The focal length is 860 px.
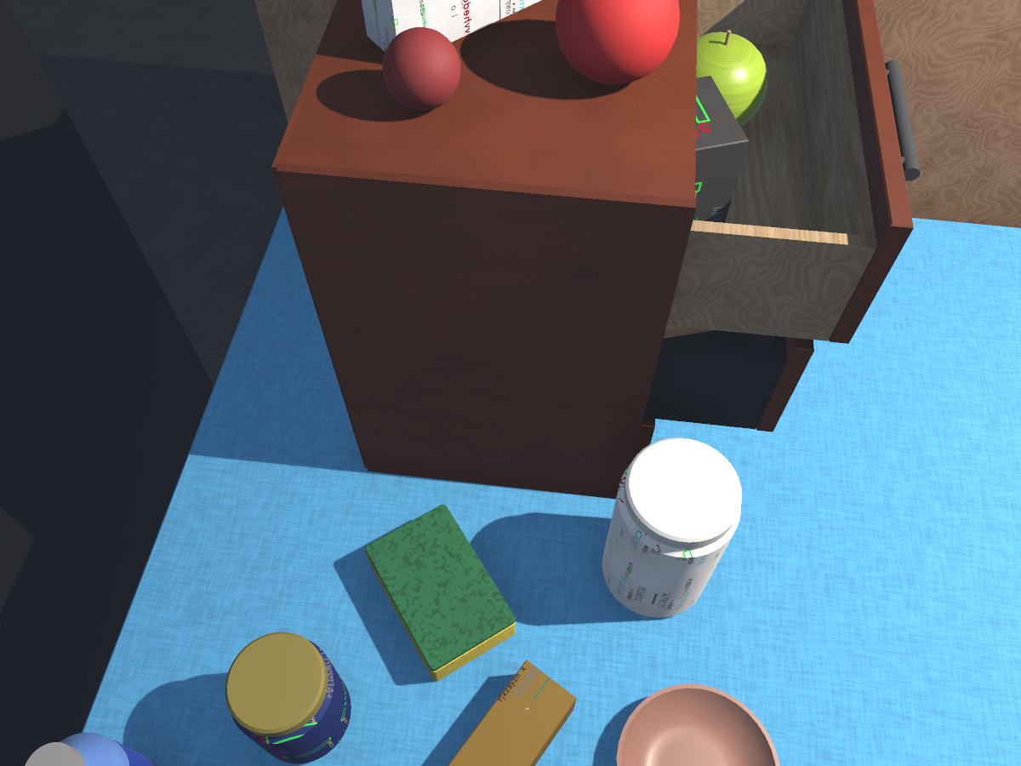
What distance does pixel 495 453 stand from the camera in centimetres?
69.5

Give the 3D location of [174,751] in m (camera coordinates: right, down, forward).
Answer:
(-0.245, 0.269, 0.628)

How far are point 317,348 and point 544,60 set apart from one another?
40.6cm

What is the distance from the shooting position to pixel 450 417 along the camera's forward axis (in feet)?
2.152

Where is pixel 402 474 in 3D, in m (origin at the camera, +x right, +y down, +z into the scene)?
(-0.094, 0.079, 0.749)

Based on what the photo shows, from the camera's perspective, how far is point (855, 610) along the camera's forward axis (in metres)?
0.684

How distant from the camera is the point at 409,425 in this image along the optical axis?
67.4cm

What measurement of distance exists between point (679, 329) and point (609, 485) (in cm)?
14.3

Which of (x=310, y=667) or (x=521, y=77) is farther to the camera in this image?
(x=310, y=667)

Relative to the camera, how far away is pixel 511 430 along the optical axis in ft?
2.167

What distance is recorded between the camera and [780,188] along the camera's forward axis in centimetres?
60.8

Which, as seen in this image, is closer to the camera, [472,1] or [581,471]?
[472,1]

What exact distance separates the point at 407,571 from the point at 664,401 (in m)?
0.236

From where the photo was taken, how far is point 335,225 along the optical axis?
0.490 metres

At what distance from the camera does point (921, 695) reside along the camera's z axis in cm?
64.9

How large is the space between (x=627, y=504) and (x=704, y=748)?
199 millimetres

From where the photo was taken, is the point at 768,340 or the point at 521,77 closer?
the point at 521,77
